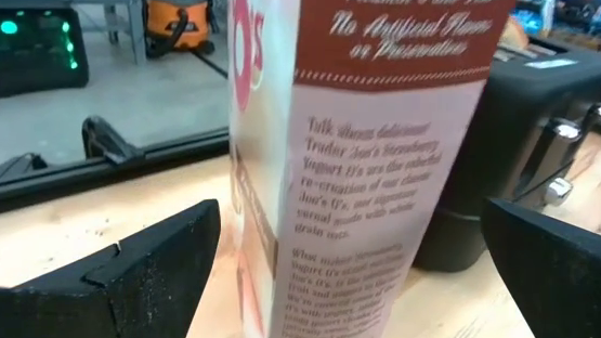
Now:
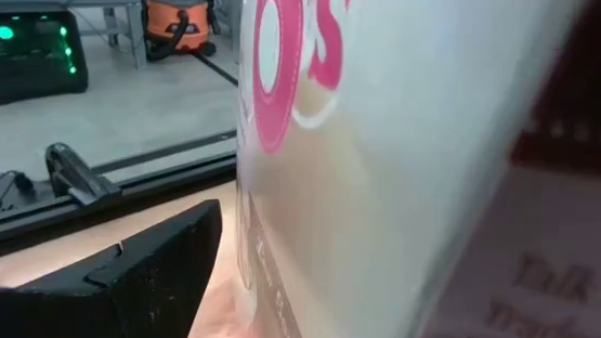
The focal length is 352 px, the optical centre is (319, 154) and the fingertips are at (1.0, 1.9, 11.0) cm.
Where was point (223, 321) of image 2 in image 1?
[226, 250]
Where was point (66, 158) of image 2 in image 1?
[101, 128]
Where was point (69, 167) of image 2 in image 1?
[104, 135]
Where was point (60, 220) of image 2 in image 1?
[95, 175]
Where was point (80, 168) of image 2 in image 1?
[113, 136]
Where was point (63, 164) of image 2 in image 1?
[97, 133]
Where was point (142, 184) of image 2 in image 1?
[161, 151]
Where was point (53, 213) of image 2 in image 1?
[88, 170]
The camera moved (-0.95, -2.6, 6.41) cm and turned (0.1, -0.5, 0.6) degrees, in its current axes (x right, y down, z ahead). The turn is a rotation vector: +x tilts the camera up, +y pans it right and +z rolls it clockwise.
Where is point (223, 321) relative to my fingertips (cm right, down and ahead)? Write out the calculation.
Same point in image 1: (226, 250)
Lens distortion: small
Corrected for the turn = (226, 250) rotated by (-0.1, 0.5, -0.6) degrees = (230, 251)
Disparity in y = 251 - 321 = -70 px
Pixels from centre = 251 - 154 = 97 px
Depth = (focal length · move down - pixels from centre · move ahead) / disparity = (352 · (-2.6) - 97 · 6.41) / (-70) = (-915.2 - 621.77) / (-70) = -1536.97 / (-70) = 22.0 cm
Right of the camera = (x - centre x) · depth / focal length = (223 - 319) · 22.0 / 352 = -6.0 cm
Down from the camera = (y - centre y) · depth / focal length = (321 - 154) · 22.0 / 352 = 10.4 cm
From the fingertips = (right, down, depth) - fingertips = (-6.0, 10.4, 22.0) - (1.0, 1.9, 11.0) = (-7.0, 8.5, 11.0) cm
Is that point where the fingertips would close? no
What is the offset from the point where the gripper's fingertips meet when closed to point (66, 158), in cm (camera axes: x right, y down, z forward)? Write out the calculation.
Same point in image 1: (101, 128)
Lens distortion: small
Corrected for the turn = (101, 128) rotated by (-0.1, 0.5, -0.6) degrees = (105, 131)
Disparity in x = 105 - 66 = 39 px
Pixels from centre = 105 - 319 = -214 px
Depth = (focal length · move right - pixels from centre · move ahead) / disparity = (352 · (-0.95) - (-214) · 6.41) / 39 = (-334.4 - (-1371.74)) / 39 = 1037.34 / 39 = 26.6 cm
Right of the camera ≈ -19.3 cm
Down from the camera ≈ 0.3 cm
From the fingertips = (right, down, depth) - fingertips = (-19.3, 0.3, 26.6) - (1.0, 1.9, 11.0) = (-20.3, -1.6, 15.6) cm
Is that point where the fingertips would close? no
